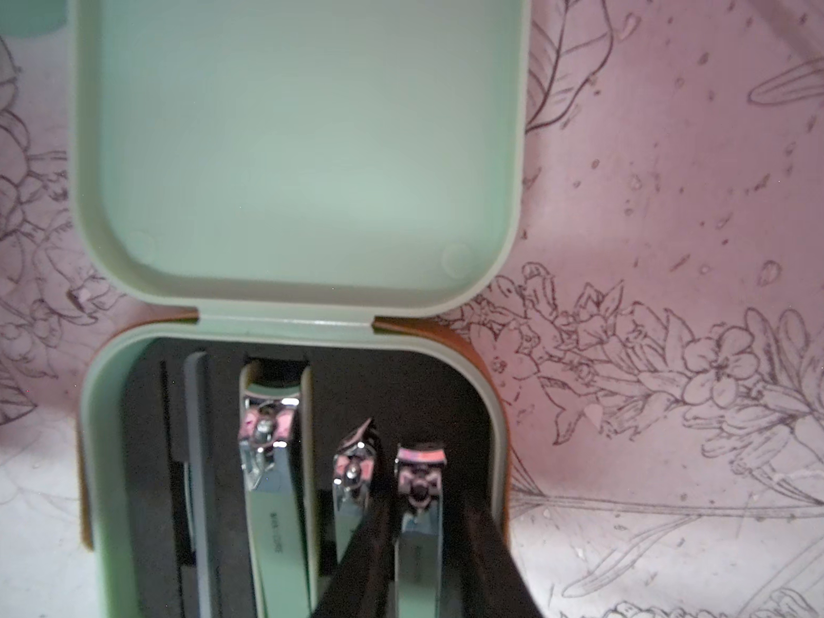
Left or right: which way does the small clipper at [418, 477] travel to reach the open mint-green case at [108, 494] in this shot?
Left.
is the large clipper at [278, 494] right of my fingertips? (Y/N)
N.
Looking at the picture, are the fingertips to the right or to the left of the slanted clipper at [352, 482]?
Right.
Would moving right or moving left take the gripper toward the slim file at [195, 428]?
Left.
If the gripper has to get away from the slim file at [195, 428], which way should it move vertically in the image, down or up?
Down.
